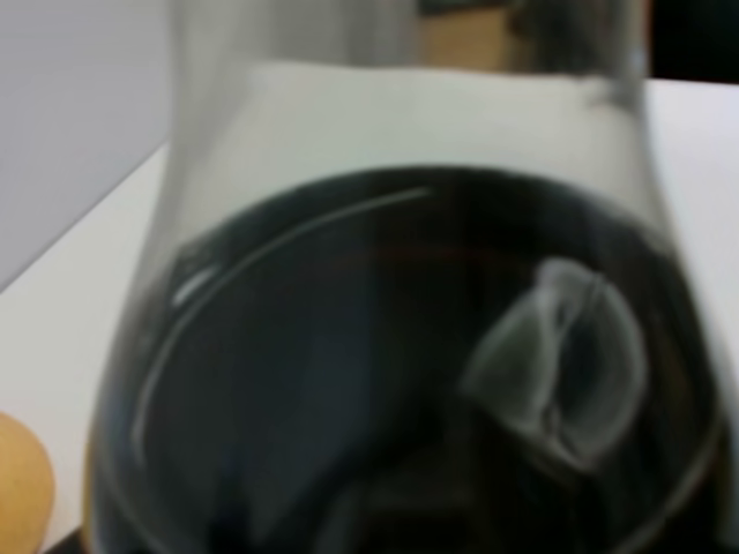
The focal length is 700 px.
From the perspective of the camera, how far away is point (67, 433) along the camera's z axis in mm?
262

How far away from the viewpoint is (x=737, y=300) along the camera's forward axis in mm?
290

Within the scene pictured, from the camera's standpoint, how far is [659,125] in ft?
1.40
